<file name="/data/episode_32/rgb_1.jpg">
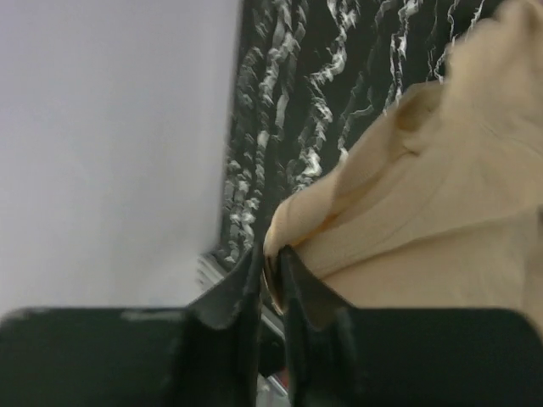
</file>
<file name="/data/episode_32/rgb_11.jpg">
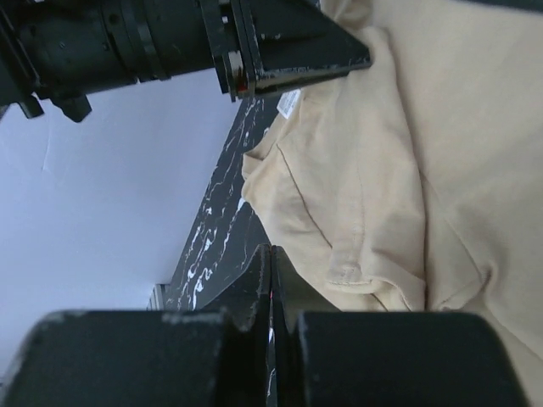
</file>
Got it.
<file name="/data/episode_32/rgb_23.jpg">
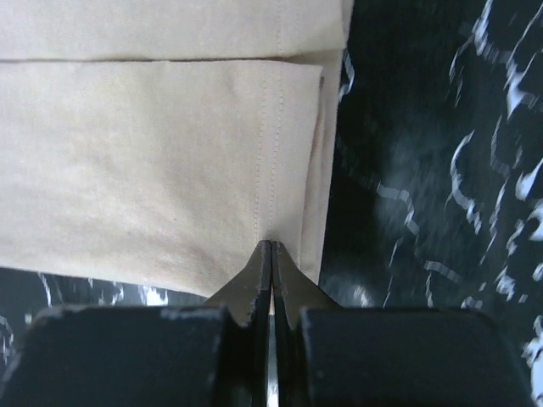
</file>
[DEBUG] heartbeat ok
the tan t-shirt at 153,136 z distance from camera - 6in
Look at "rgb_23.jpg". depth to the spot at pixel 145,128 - 6in
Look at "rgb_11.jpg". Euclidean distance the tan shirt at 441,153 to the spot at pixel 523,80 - 2in
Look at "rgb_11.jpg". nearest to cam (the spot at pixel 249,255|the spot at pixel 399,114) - the spot at pixel 399,114
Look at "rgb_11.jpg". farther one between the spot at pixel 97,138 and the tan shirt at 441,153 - the spot at pixel 97,138
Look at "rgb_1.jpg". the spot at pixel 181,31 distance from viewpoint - 23in
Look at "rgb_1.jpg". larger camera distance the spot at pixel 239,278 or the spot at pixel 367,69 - the spot at pixel 367,69
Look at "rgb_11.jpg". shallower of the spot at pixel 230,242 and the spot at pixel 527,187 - the spot at pixel 527,187
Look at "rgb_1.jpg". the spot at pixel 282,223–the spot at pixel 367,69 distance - 14in
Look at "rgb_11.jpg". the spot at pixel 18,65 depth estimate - 7in
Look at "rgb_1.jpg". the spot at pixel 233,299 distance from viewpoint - 3in
